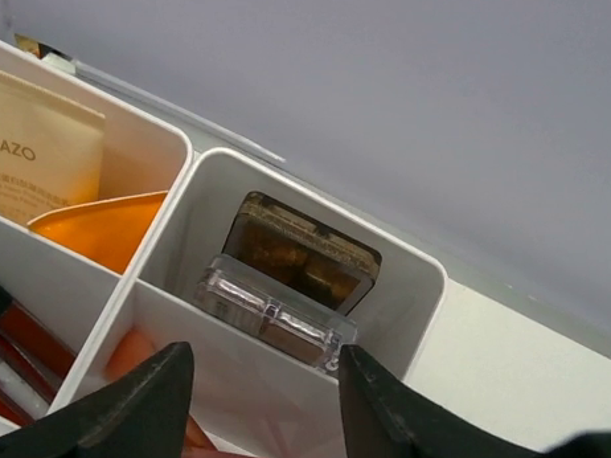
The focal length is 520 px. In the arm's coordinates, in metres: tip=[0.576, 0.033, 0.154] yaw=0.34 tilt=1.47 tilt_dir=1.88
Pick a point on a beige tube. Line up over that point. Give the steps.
Beige tube: pixel (19, 135)
Spot straight below the gripper: (203, 452)
Gap right in the picture ≈ -0.085 m
Gap up in the picture ≈ 0.064 m
Picture right, in the arm's axes = (cos(yaw), sin(yaw)) = (cos(0.34), sin(0.34)) = (0.943, 0.333)
Picture up, in the arm's axes = (-sin(yaw), cos(yaw)) = (-0.333, 0.943)
Move = gap right * picture right + gap up * picture up = -0.085 * (0.943, 0.333) + 0.064 * (-0.333, 0.943) = (-0.101, 0.032) m
Goal = tip + move = (0.576, 0.033) + (-0.101, 0.032) = (0.475, 0.065) m
Distance to move = sqrt((-0.101)^2 + 0.032^2) = 0.106 m
Already lined up (within 0.02 m)? 0.106 >= 0.02, so no
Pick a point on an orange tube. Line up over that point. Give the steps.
Orange tube: pixel (102, 228)
Spot straight below the gripper: (203, 452)
Gap right in the picture ≈ -0.054 m
Gap up in the picture ≈ 0.047 m
Picture right, in the arm's axes = (cos(yaw), sin(yaw)) = (cos(0.34), sin(0.34)) = (0.943, 0.333)
Picture up, in the arm's axes = (-sin(yaw), cos(yaw)) = (-0.333, 0.943)
Move = gap right * picture right + gap up * picture up = -0.054 * (0.943, 0.333) + 0.047 * (-0.333, 0.943) = (-0.067, 0.026) m
Goal = tip + move = (0.576, 0.033) + (-0.067, 0.026) = (0.509, 0.059) m
Distance to move = sqrt((-0.067)^2 + 0.026^2) = 0.072 m
Already lined up (within 0.02 m)? 0.072 >= 0.02, so no
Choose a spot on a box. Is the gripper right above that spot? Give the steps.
Box: pixel (411, 317)
Spot straight below the gripper: (203, 452)
Gap right in the picture ≈ 0.054 m
Gap up in the picture ≈ 0.027 m
Picture right, in the arm's axes = (cos(yaw), sin(yaw)) = (cos(0.34), sin(0.34)) = (0.943, 0.333)
Picture up, in the arm's axes = (-sin(yaw), cos(yaw)) = (-0.333, 0.943)
Move = gap right * picture right + gap up * picture up = 0.054 * (0.943, 0.333) + 0.027 * (-0.333, 0.943) = (0.042, 0.043) m
Goal = tip + move = (0.576, 0.033) + (0.042, 0.043) = (0.618, 0.076) m
Distance to move = sqrt(0.042^2 + 0.043^2) = 0.060 m
Lined up (within 0.02 m)? 0.060 >= 0.02, so no
